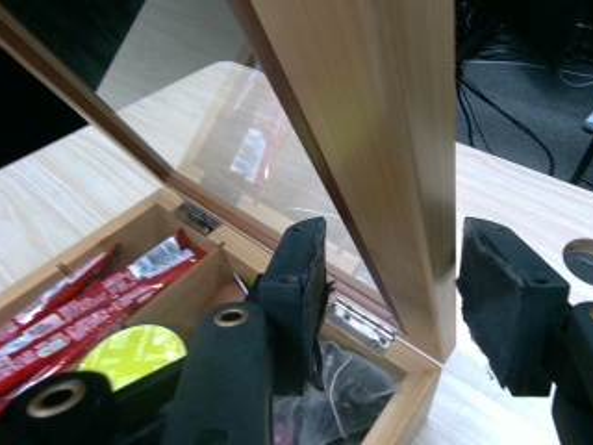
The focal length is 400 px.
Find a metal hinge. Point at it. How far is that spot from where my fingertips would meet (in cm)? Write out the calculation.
Where the fingertips would meet: at (390, 245), depth ≈ 11.2 cm
Metal hinge: at (349, 317), depth ≈ 21.1 cm
Ahead = object depth − fingertip depth = 21.1 − 11.2 = 9.9 cm
Right of the fingertips ≈ -1.4 cm
Down from the fingertips ≈ 4.4 cm
Distance = √(ahead² + right² + down²) = √(9.9² + (-1.4)² + 4.4²) = 10.9 cm
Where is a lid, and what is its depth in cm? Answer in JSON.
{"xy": [343, 158], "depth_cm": 7.2}
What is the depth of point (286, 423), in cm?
19.2
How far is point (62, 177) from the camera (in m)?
0.420
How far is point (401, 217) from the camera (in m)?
0.079
